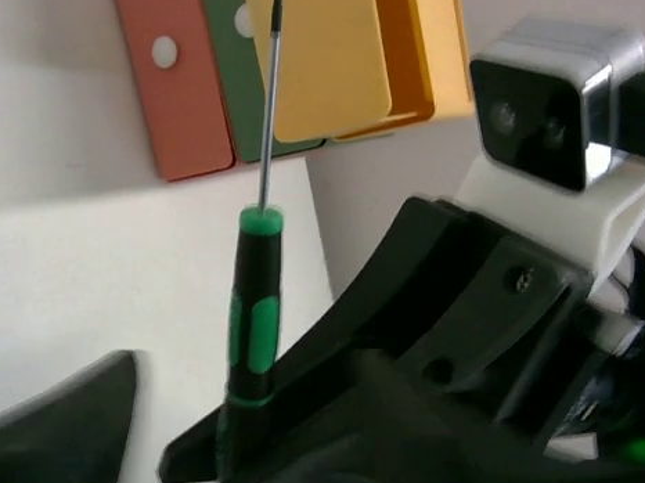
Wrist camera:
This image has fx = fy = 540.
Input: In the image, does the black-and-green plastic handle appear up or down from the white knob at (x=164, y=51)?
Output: Down.
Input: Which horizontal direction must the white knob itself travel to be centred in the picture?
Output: Right.
